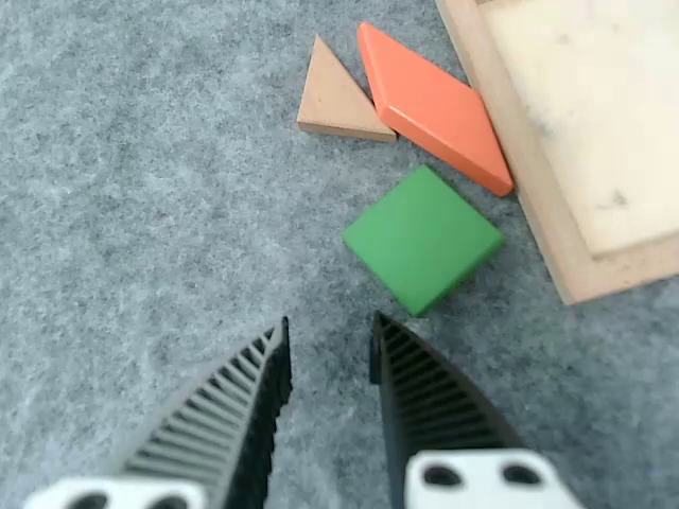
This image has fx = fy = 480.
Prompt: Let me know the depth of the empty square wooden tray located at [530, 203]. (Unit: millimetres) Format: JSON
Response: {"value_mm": 140}

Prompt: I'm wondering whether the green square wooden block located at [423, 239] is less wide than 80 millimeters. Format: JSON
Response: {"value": true}

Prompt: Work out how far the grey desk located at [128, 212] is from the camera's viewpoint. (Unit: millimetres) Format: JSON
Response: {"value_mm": 166}

